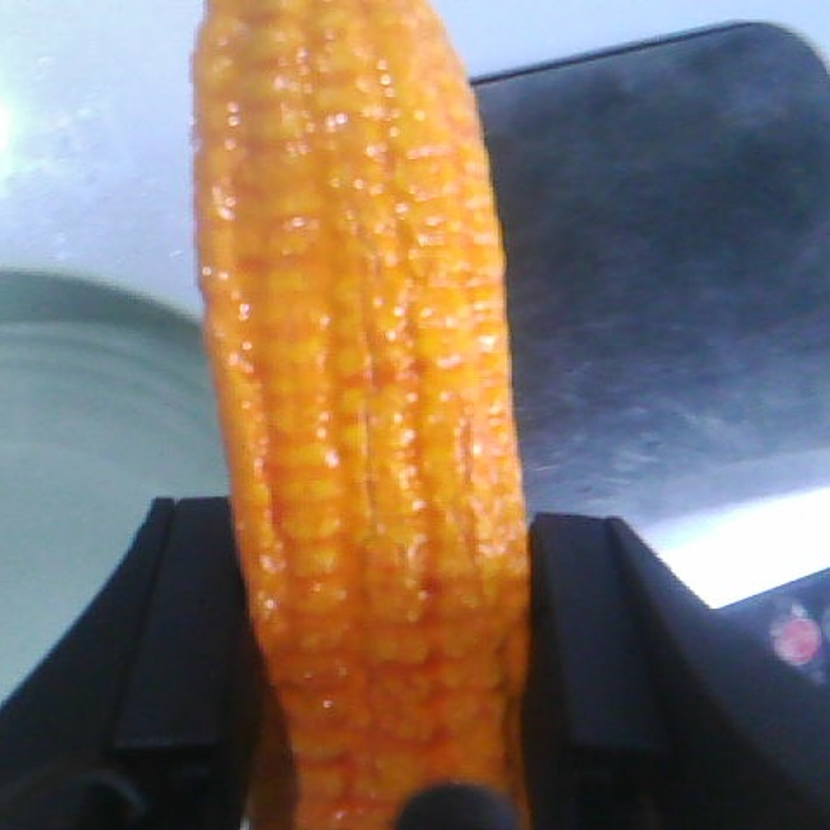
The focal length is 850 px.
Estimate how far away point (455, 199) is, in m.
0.10
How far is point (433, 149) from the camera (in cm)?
9.7
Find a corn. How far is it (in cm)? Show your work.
Location: (350, 242)
Edge pixels: (222, 420), (511, 396)
Apparent size = √((511 - 222)² + (420 - 396)²) = 290 px
Actual size ≈ 3.3 cm
Distance from the camera = focal length · actual size / apparent size = 850 · 3.3 / 290 = 9.7 cm
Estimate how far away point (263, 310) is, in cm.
9.2
